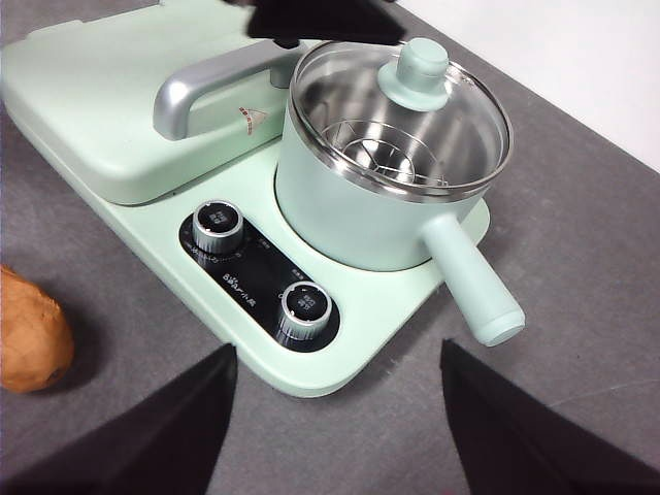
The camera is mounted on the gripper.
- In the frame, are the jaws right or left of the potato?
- right
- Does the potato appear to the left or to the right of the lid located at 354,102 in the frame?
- left
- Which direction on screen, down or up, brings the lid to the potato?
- down
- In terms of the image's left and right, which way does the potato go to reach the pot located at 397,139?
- right
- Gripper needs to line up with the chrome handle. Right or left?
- left
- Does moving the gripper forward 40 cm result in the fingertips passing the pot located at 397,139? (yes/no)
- yes
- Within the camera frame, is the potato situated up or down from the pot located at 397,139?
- down
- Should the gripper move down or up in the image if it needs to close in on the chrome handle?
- up
